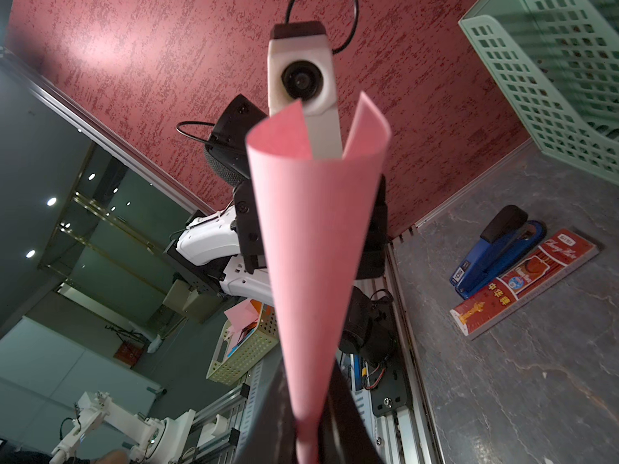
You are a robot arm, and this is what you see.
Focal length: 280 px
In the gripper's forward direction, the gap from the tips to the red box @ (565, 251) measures 25 centimetres.
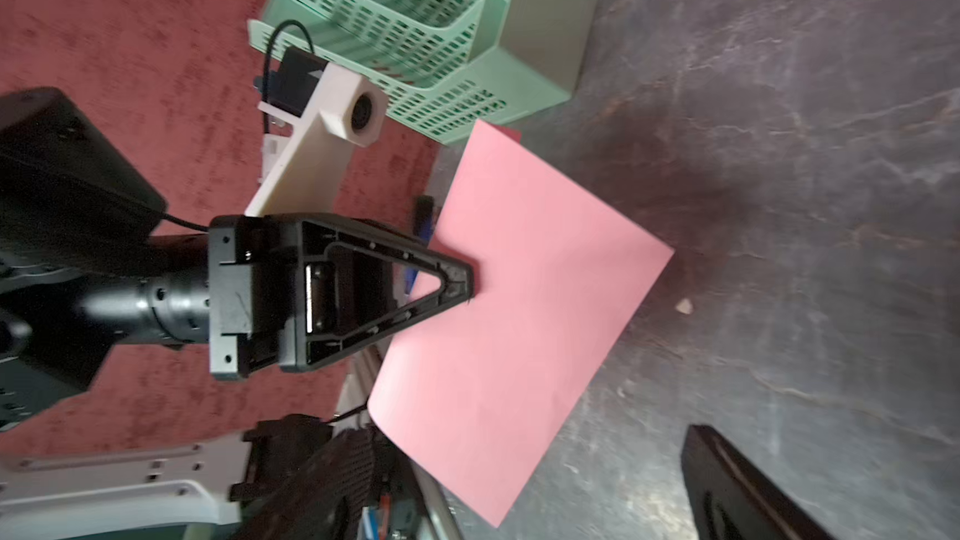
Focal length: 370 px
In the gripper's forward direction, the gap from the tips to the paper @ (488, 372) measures 7 centimetres.
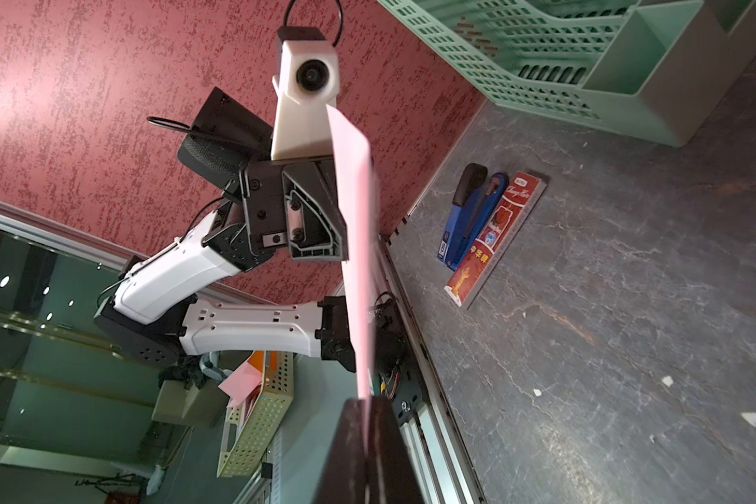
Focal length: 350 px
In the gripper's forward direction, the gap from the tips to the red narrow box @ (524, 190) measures 38 centimetres.
